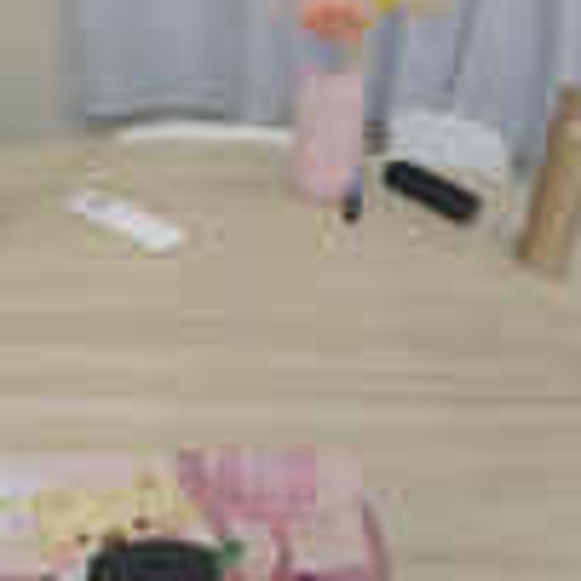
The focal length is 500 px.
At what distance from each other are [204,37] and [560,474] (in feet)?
3.28

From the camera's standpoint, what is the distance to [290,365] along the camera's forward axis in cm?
32.8

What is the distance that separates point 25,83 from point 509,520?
45.94 inches

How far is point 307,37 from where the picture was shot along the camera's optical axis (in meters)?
1.00

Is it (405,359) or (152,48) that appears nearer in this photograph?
(405,359)

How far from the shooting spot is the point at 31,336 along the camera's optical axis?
31.4 cm

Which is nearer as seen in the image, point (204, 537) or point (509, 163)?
point (204, 537)

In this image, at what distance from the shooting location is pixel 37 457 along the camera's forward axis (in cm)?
23.1

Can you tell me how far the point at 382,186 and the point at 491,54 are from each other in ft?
2.36

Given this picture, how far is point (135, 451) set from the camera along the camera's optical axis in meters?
0.25

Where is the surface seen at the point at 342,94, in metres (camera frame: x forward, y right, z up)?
(0.478, 0.059, 0.197)

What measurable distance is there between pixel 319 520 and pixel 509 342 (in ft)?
0.82

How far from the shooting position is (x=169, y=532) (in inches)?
8.30

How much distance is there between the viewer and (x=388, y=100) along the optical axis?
1.07m

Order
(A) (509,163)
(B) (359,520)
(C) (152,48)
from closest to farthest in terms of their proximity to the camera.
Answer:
(B) (359,520) < (C) (152,48) < (A) (509,163)

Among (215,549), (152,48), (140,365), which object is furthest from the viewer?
(152,48)

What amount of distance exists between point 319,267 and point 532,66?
1070mm

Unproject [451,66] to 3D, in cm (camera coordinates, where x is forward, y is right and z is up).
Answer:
(108.0, 41.1, 55.3)

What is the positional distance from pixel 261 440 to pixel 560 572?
0.651ft

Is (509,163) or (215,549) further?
(509,163)

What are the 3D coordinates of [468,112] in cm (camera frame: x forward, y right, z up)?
(113.4, 45.6, 45.4)

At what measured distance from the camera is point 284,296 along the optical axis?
394 mm

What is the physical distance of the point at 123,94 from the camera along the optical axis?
99.0 centimetres
